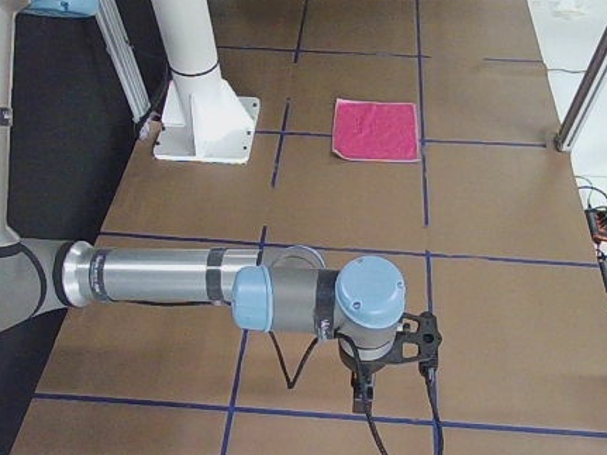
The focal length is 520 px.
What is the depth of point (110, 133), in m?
1.510
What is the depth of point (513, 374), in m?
1.062
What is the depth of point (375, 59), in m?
1.684
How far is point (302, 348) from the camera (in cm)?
109.4
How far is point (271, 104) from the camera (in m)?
1.553
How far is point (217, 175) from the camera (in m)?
1.386
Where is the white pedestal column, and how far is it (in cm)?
(202, 119), 136.2 cm
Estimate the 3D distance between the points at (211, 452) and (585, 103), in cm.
118.7
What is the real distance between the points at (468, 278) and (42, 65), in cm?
103.7
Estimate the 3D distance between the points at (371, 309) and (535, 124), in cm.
119.4
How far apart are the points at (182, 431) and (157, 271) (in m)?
0.426
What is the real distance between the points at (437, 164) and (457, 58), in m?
0.505
